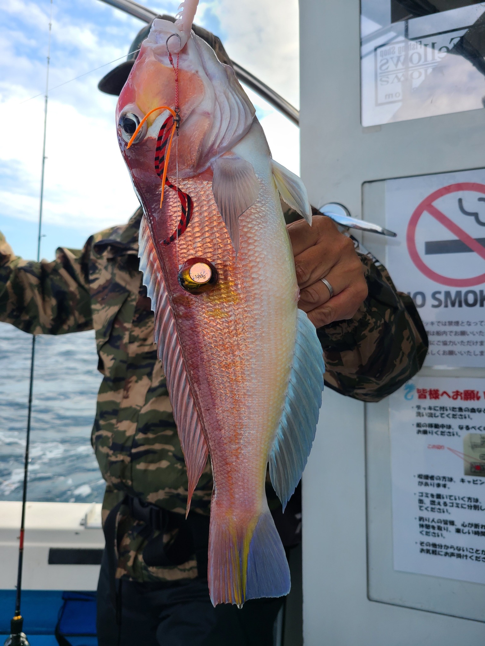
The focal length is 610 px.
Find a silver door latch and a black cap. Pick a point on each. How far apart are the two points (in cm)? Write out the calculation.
Silver door latch: pixel (350, 221), depth: about 64.3 cm
Black cap: pixel (126, 66), depth: about 98.6 cm
Gap across the image: about 42.8 cm
Depth gap = 98.6 - 64.3 = 34.3 cm
Total distance = sqrt(gap across the image^2 + depth gap^2) = sqrt(42.8^2 + 34.3^2) = 54.8 cm
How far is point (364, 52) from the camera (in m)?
0.762
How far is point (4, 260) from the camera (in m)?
1.105
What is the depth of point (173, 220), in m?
0.480
